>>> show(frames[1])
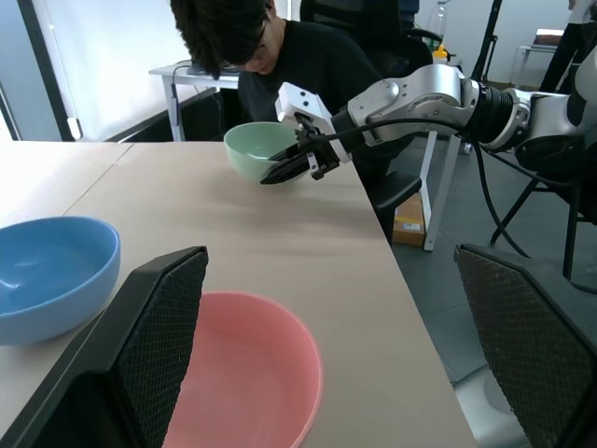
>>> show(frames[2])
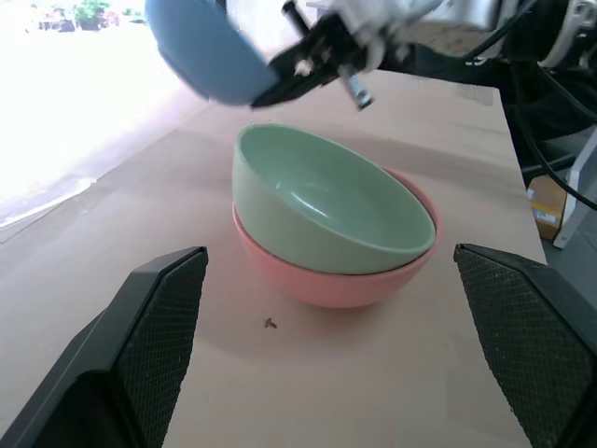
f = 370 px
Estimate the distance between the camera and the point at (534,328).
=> It's 0.069 meters away.
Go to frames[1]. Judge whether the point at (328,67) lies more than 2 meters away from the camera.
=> No.
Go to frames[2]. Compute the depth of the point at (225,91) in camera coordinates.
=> That's 0.241 meters.
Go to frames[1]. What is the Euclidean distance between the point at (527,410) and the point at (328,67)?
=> Roughly 0.898 meters in a straight line.
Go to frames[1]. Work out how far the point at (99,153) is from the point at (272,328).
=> Close to 0.565 meters.
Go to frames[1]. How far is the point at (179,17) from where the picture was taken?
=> 0.707 meters from the camera.
